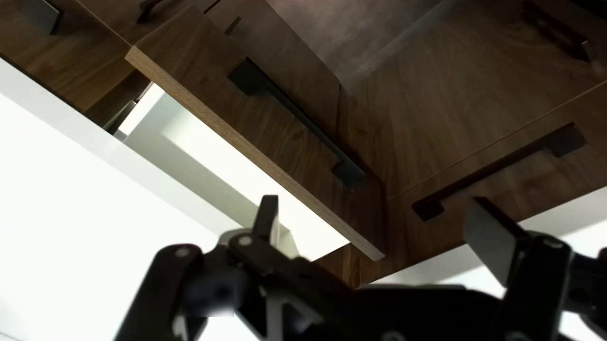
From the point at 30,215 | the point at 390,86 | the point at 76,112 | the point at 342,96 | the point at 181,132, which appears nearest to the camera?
the point at 76,112

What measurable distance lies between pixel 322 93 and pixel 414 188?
449mm

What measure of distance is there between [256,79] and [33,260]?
0.40 m

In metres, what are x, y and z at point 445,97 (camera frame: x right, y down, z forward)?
(0.275, -0.145, 0.684)

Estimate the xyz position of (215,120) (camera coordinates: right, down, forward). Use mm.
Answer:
(-94, -53, 360)

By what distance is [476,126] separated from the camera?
56.7 centimetres

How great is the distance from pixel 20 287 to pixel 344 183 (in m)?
0.51

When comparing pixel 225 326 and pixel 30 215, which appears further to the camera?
pixel 225 326

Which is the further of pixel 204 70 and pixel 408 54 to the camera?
pixel 408 54

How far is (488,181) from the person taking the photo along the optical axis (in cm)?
47.2

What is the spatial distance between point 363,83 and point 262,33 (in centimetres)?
36.2

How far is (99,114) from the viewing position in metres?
0.40

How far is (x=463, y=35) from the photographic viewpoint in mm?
792

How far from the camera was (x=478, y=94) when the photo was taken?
61.8 cm

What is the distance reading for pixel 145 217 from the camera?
40.6 centimetres

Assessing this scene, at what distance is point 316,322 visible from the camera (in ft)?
0.26

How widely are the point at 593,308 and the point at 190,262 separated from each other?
5.05 inches

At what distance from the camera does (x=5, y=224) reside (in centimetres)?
43.6

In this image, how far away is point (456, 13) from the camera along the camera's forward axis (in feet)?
2.92

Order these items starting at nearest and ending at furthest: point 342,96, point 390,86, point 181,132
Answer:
point 181,132 → point 390,86 → point 342,96

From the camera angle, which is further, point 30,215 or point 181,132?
point 181,132

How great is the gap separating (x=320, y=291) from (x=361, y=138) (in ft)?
2.53

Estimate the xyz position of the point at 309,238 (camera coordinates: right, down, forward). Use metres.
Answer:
(0.007, 0.108, 0.559)
